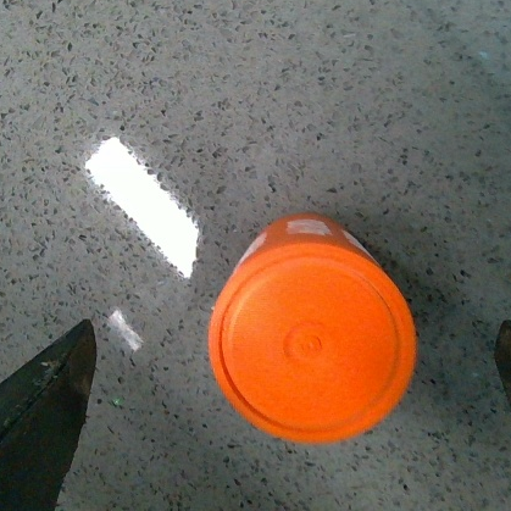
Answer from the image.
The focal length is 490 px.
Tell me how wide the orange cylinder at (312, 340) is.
To fit around the orange cylinder at (312, 340), the fingers should spread 4.5cm.
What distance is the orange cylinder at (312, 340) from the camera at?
Seen from the camera, the orange cylinder at (312, 340) lies at a depth of 10.5cm.
